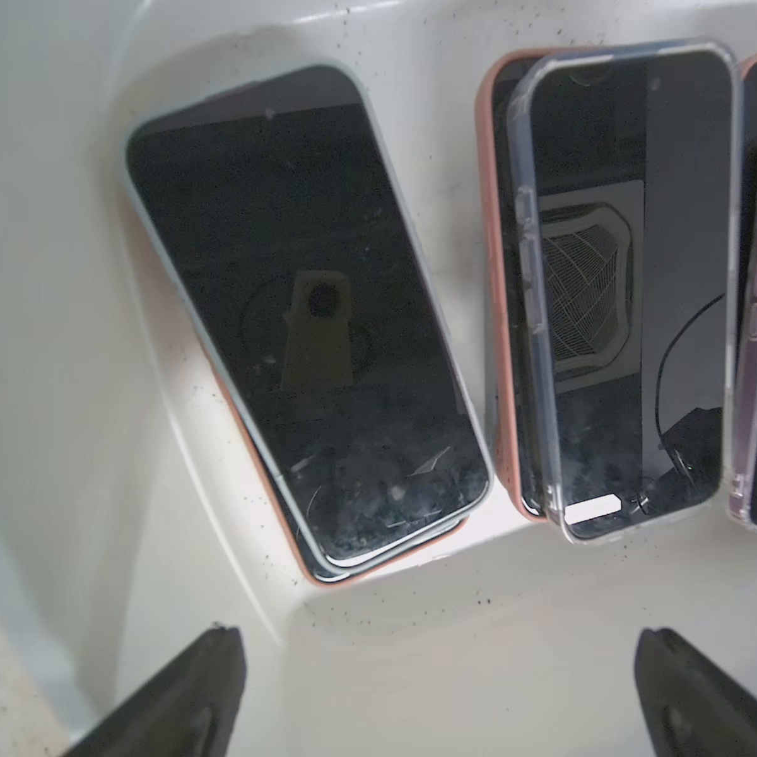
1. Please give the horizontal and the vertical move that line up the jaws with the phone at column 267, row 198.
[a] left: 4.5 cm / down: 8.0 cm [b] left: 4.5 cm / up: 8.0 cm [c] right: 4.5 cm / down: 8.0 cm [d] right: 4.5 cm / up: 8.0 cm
[b] left: 4.5 cm / up: 8.0 cm
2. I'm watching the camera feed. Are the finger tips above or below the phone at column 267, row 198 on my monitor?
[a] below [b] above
[a] below
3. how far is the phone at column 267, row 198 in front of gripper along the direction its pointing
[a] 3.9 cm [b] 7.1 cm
[b] 7.1 cm
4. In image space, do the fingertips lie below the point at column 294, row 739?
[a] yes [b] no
[b] no
